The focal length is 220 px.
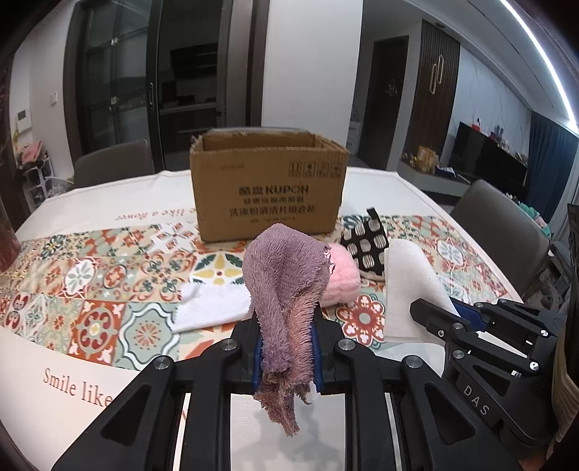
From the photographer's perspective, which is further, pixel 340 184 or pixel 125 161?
pixel 125 161

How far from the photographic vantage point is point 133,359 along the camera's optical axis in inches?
7.46

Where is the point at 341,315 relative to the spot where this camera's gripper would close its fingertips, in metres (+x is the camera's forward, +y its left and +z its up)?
(0.138, -0.069, -0.053)

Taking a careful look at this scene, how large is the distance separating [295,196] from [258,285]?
25.3cm

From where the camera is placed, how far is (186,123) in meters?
2.715

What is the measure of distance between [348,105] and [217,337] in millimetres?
1527

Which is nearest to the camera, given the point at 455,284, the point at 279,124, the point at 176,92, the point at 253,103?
the point at 455,284

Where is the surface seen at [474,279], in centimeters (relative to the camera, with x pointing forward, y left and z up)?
(32.8, -38.1, -6.7)

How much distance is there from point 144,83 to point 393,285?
69.39 inches

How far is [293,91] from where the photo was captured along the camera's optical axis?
114.3 cm

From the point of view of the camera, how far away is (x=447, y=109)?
1.831 metres

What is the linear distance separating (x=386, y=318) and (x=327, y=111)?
1.454 m

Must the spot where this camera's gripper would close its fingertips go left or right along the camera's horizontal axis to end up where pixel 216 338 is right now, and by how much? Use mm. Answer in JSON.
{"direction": "left", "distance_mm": 81}

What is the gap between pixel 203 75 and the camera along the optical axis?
2503mm

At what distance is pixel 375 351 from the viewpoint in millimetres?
228

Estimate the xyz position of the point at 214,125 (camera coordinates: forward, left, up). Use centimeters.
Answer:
(281.4, 107.8, 178.8)

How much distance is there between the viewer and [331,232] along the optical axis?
405 mm

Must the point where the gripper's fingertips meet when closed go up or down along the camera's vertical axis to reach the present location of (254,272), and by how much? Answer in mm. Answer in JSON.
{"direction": "up", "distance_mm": 22}

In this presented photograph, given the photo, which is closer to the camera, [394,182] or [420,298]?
[420,298]

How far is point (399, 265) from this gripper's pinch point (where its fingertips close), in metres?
0.096

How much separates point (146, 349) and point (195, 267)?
0.145 metres

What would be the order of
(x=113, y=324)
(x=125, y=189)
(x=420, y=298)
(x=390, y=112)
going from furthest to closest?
(x=390, y=112) → (x=125, y=189) → (x=113, y=324) → (x=420, y=298)

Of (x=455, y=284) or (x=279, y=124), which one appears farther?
(x=279, y=124)

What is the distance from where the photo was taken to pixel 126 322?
224 millimetres

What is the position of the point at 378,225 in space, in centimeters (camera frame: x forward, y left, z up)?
(29.4, -12.8, 2.9)

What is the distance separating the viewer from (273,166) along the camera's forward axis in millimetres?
294

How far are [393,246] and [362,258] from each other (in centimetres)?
15.0
